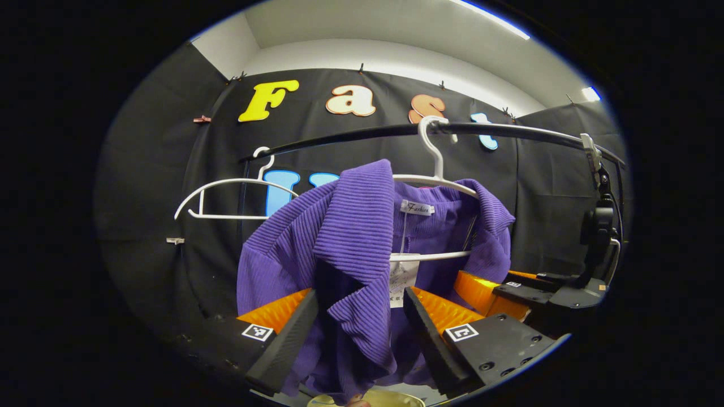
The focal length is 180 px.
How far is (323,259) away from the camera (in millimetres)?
126

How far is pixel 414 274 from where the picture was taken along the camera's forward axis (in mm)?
191

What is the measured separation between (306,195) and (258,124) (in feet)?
2.655

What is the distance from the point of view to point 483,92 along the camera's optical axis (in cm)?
77.7

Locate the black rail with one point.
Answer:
(509, 131)

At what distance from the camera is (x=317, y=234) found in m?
0.141

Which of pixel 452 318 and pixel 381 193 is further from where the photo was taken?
pixel 381 193

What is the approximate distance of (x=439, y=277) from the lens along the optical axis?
0.197 meters

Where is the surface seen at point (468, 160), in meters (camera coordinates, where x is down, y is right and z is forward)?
(-0.242, 0.497, 0.713)

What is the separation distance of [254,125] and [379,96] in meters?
0.624

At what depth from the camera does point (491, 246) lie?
0.163 m

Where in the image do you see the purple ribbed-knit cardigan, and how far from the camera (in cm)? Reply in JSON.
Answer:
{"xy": [362, 254], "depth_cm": 12.4}

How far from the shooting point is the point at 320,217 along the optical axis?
0.473 ft

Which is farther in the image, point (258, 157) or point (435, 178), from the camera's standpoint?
point (258, 157)

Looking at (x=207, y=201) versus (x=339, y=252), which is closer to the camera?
(x=339, y=252)

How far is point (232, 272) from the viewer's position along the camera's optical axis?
2.044 feet

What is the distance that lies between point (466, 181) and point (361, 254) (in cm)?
17.7

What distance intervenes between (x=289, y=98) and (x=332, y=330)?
999 mm

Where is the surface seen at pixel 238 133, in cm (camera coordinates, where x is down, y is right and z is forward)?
(-40.1, -59.8, 66.6)
